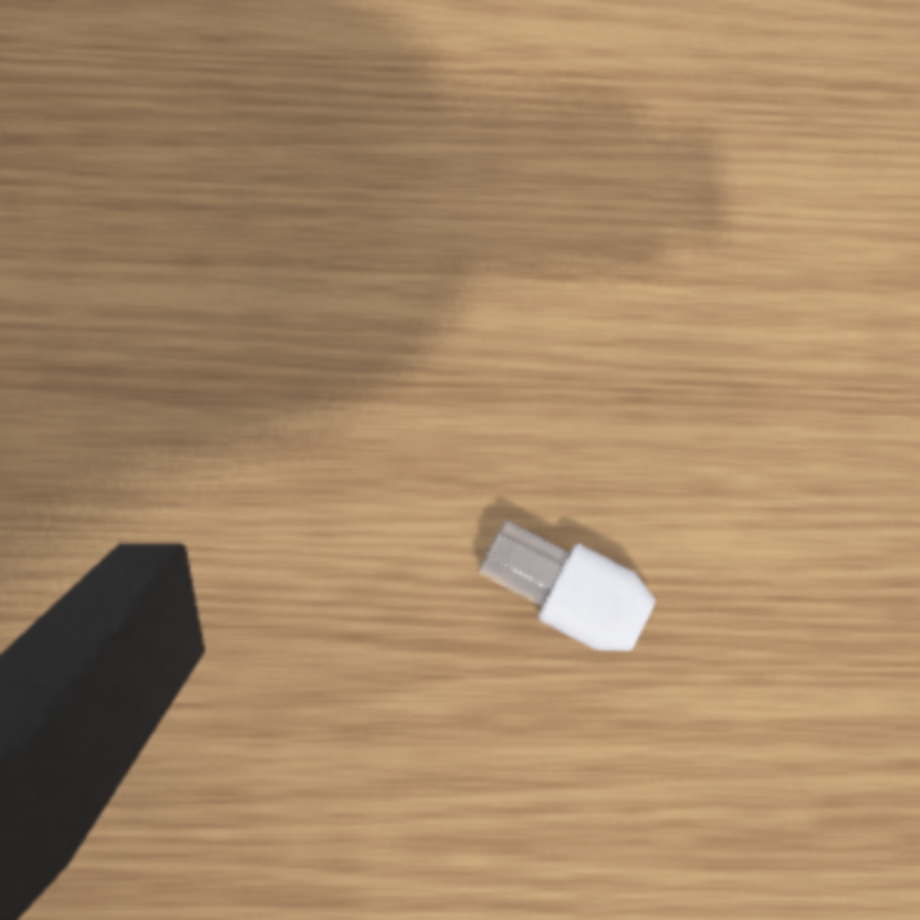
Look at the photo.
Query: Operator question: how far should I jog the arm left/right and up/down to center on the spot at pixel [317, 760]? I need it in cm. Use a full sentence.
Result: Aligning the claw with the spot at pixel [317, 760] in the gripper's frame takes 6.6 cm left and 9.3 cm down.
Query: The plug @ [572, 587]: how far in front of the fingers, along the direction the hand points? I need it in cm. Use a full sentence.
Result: Depth-wise, along the approach, the plug @ [572, 587] lies in front of the fingers by 10.0 cm.
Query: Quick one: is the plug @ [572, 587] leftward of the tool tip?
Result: Yes.
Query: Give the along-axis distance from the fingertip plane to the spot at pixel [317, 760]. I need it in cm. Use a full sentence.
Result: For the fingertips to be even with the spot at pixel [317, 760], the arm must advance 8.7 cm.
